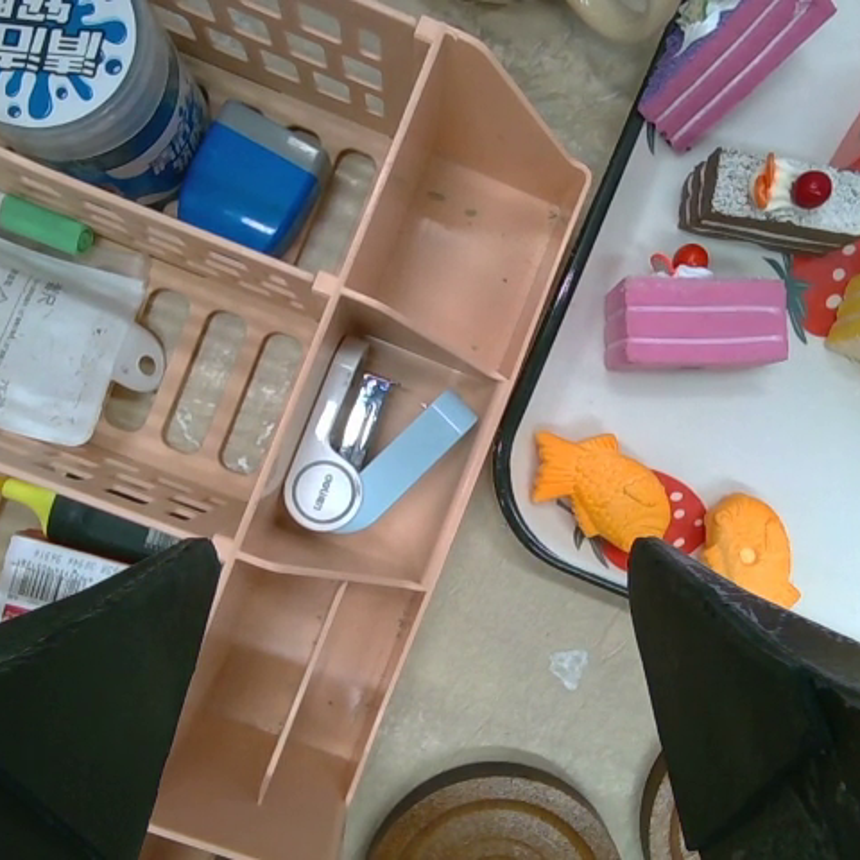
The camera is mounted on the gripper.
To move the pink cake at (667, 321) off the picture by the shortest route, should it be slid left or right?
right

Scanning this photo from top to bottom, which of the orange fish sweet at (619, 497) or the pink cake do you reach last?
the orange fish sweet

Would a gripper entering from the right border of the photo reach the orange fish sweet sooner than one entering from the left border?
yes

